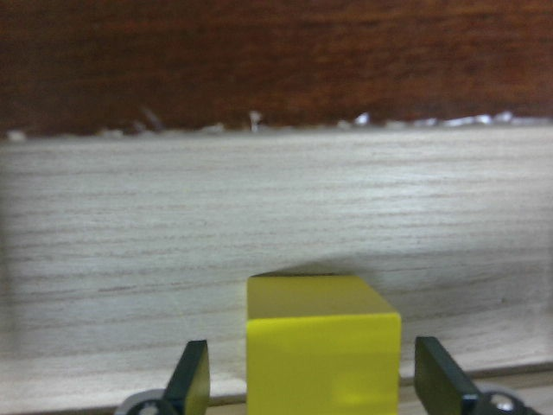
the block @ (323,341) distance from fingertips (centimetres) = 3.3
